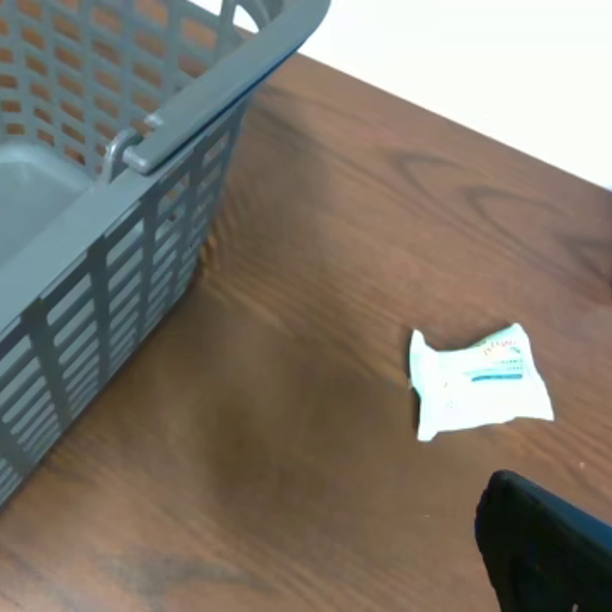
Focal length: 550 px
How far away is the packet located at (480, 385) from the hand's fingertips (cm)? Roughly is fine. Number only.
40
